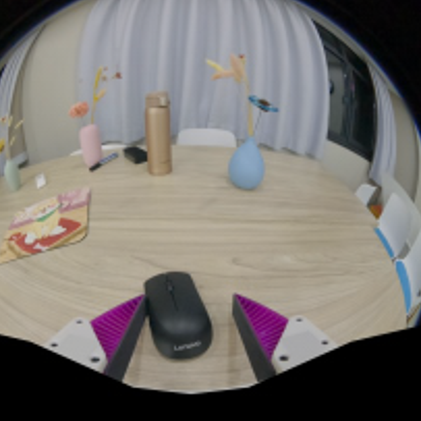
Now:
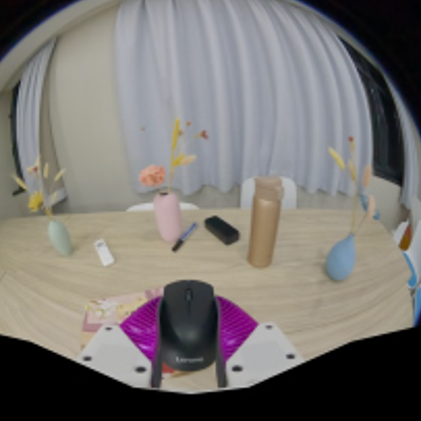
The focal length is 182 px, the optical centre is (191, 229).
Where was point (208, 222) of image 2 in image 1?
[126, 151]
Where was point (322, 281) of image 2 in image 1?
[224, 187]
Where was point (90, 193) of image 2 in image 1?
[46, 153]
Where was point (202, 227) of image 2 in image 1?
[121, 155]
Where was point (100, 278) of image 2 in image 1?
[32, 196]
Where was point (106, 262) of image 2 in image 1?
[40, 185]
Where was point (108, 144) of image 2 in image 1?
[65, 107]
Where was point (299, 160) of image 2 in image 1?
[240, 115]
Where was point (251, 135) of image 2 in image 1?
[189, 91]
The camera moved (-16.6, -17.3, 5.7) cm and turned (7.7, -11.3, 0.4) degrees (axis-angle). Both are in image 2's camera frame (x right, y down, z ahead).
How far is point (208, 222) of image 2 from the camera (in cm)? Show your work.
In image 1: (126, 151)
Lens distortion: too large to triangulate
Depth by eye ~ 57.1 cm
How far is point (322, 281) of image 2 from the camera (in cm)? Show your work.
In image 1: (224, 187)
Lens distortion: too large to triangulate
Depth by eye ~ 34.9 cm
